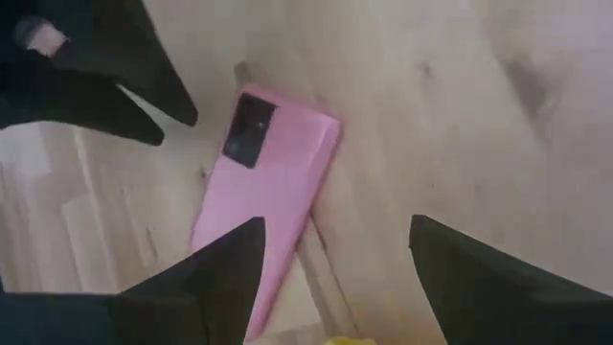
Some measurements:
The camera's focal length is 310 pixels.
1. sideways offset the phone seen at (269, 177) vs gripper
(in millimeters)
left 33
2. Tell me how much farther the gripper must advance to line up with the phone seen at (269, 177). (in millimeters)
75
